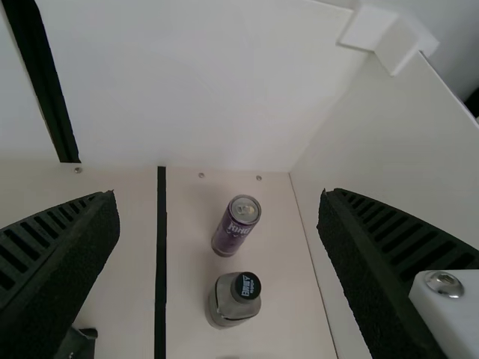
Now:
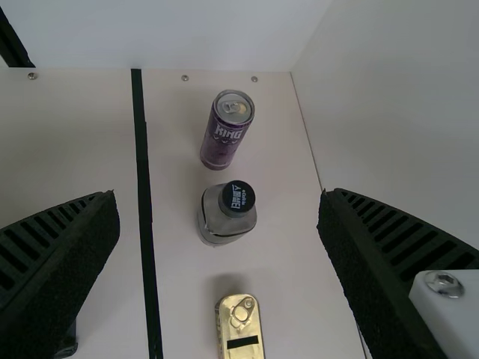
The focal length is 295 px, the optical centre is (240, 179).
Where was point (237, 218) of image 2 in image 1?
[245, 303]
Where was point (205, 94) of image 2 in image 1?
[217, 190]
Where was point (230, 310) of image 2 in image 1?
out of view
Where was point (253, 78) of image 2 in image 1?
[257, 177]
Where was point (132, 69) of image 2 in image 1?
[159, 167]
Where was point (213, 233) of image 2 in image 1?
[224, 317]
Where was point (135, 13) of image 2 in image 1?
[169, 129]
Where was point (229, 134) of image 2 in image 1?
[240, 230]
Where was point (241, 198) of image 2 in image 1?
[250, 287]
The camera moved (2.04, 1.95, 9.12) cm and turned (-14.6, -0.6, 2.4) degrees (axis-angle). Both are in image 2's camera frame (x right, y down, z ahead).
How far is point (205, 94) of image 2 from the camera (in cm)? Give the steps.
In image 1: (217, 190)
Lens distortion: small
Without the rotation = (217, 190) rotated by (14.6, 0.6, -2.4) degrees = (219, 115)
Shift in y = 115 - 94 = 21 px
Pixels from centre = 115 - 179 = -64 px
Depth = (focal length × move down - pixels from centre × move ahead) / shift = (295 × 1.95 - (-64) × 9.12) / 21 = (575.25 - (-583.68)) / 21 = 1158.93 / 21 = 55.2 cm
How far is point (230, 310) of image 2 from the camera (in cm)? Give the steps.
In image 1: out of view, so can't triangulate
Estimated depth ≈ 39.3 cm
